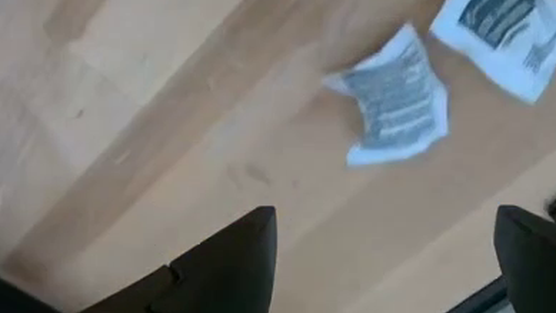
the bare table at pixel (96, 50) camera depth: 18.7 cm
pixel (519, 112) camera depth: 17.9 cm
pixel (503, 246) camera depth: 9.6 cm
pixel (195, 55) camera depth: 18.3 cm
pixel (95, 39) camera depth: 18.5 cm
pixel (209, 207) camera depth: 21.6 cm
